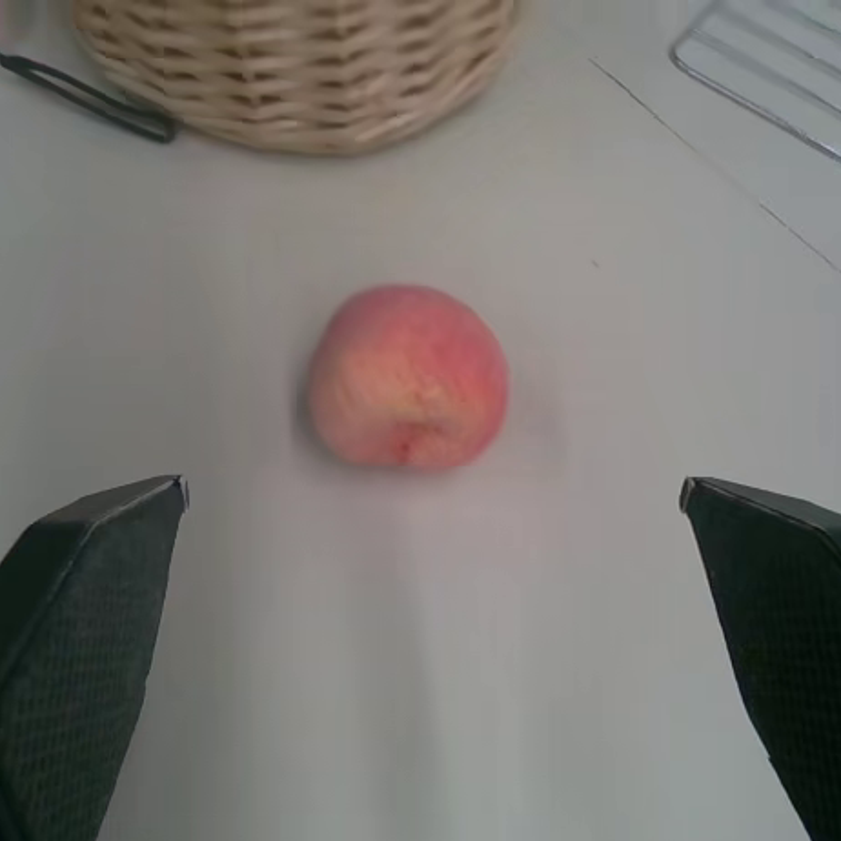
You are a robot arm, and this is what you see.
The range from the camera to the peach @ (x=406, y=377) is 7.9in.
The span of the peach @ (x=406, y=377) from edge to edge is 2.3in.
